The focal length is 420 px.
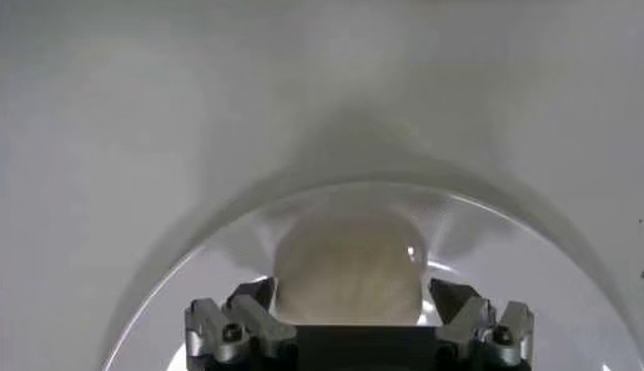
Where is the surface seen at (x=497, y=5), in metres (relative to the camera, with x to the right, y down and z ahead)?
(0.111, -0.114, 0.260)

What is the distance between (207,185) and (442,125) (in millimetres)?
149

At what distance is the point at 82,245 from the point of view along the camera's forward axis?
0.253 metres

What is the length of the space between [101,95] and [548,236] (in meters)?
0.289

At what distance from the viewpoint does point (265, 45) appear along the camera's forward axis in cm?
26.0

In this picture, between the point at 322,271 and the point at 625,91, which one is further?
the point at 625,91

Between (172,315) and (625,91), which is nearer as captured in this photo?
(172,315)

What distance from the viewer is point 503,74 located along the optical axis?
257mm

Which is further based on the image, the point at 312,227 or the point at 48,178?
the point at 48,178

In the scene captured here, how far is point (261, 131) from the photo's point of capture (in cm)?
25.6

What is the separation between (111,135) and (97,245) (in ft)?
0.221

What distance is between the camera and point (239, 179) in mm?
254

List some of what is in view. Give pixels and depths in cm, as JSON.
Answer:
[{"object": "white plate", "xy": [579, 284], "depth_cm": 22.4}]

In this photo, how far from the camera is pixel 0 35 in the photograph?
0.869ft

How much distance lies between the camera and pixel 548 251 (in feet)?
0.737

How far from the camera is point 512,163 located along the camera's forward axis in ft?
0.828

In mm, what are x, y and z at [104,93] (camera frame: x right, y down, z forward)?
(-135, -57, 260)

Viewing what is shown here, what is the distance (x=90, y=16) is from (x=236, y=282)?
19.0 centimetres
